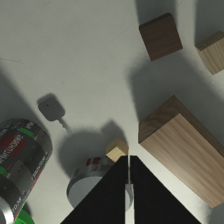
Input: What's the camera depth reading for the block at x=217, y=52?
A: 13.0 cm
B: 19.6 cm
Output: B
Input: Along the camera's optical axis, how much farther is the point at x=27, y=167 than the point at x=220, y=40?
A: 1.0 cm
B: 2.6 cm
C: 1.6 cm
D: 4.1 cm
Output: D
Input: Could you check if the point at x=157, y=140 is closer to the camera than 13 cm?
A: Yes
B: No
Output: B
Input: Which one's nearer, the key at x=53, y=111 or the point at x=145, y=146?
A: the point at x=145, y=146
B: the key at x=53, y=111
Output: A
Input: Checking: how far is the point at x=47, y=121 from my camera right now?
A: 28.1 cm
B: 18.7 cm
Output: A
